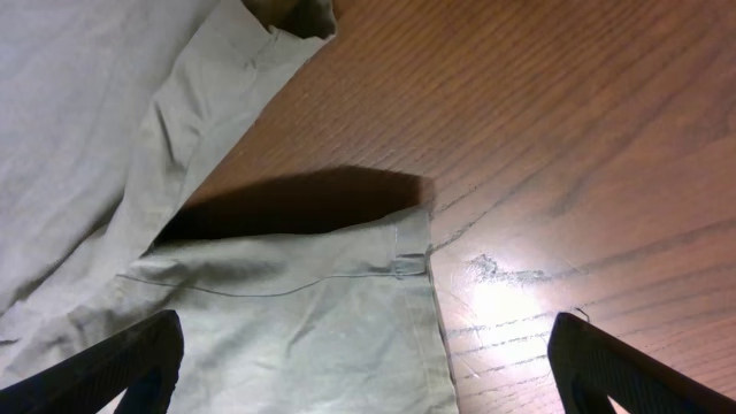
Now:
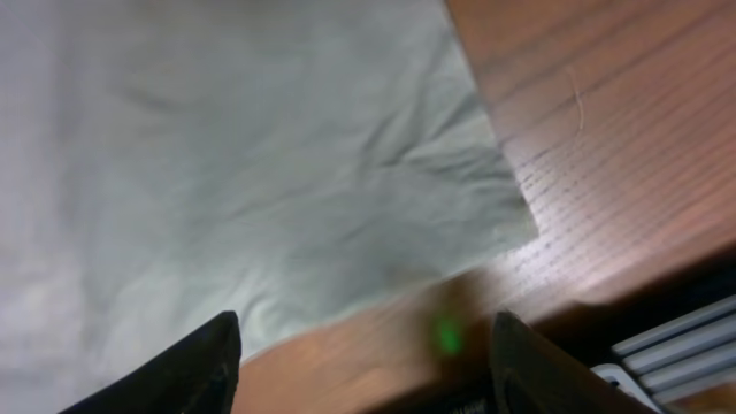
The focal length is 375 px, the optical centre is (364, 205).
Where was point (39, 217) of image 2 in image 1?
hidden
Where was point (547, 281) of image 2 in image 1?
out of view
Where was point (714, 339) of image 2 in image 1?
out of view
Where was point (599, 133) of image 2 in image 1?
hidden
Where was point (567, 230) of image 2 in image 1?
out of view
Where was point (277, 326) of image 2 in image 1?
out of view
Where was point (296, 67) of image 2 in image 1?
[366, 298]
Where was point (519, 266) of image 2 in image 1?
out of view
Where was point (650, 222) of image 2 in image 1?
out of view
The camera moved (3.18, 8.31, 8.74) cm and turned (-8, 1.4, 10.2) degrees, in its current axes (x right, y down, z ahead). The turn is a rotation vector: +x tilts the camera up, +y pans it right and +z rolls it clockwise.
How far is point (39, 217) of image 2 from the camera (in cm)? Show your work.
Match in image 1: hidden, so can't triangulate
Estimated depth ≈ 19.9 cm
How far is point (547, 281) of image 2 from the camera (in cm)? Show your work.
Match in image 1: out of view, so can't triangulate
Estimated depth ≈ 20.3 cm
